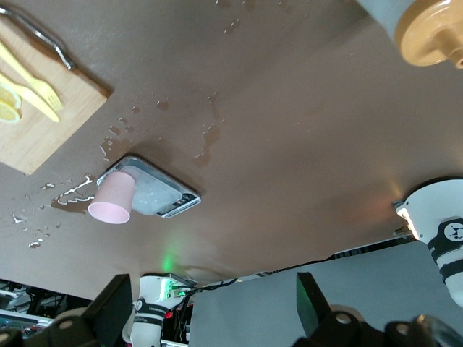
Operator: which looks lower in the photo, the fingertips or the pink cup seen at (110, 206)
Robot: The fingertips.
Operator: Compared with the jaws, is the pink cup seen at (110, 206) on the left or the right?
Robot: Left.
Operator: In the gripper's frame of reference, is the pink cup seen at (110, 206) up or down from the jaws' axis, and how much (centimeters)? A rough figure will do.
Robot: 4 centimeters down.
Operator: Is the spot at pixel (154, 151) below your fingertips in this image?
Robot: No.
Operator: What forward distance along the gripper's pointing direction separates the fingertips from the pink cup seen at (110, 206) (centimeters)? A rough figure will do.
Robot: Approximately 36 centimeters.
